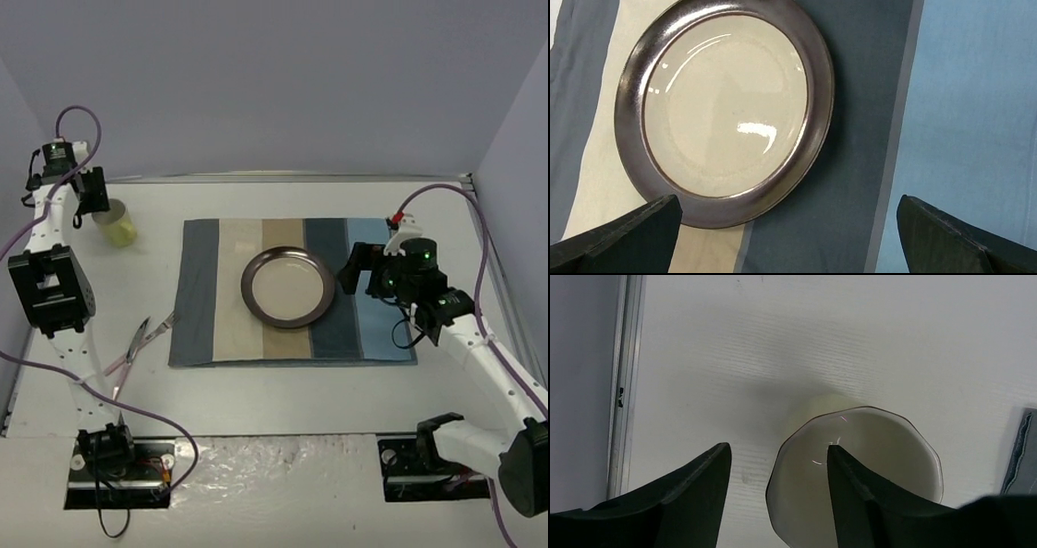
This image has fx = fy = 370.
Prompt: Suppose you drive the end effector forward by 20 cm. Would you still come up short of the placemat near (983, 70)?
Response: no

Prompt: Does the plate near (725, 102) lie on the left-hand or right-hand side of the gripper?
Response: left

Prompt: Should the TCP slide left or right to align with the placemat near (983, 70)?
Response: right

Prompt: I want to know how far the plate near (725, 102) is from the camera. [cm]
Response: 34.0 cm

